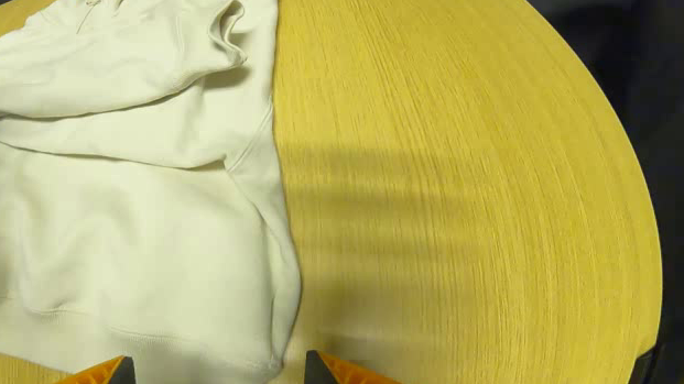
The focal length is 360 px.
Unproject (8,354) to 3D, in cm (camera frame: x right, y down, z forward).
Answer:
(-22.6, 14.1, 14.1)

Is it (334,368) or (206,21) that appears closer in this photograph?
(334,368)

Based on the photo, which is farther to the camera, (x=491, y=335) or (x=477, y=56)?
(x=477, y=56)

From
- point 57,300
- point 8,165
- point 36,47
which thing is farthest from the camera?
point 36,47

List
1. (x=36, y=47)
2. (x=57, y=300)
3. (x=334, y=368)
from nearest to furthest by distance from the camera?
1. (x=334, y=368)
2. (x=57, y=300)
3. (x=36, y=47)

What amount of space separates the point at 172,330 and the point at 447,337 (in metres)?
0.173

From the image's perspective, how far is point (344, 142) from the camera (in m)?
0.263

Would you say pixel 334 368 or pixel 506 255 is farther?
pixel 506 255

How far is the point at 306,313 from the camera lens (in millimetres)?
203

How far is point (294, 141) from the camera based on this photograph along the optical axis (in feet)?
0.846

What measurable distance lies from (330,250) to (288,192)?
0.054m

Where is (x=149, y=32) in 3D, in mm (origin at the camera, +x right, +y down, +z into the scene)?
(-176, -187, 280)

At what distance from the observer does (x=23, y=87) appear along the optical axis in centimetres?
19.7

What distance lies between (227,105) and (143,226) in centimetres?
12.1

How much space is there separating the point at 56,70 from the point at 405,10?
1.260 feet

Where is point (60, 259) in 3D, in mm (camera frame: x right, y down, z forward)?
(-179, 51, 171)

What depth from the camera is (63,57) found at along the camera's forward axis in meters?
0.265

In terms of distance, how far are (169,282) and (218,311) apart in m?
0.037

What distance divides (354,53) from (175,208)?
22.8cm

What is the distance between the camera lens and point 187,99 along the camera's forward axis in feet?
0.790

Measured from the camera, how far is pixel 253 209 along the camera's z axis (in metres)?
0.217

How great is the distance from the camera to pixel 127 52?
271mm

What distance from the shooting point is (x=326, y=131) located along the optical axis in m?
0.266
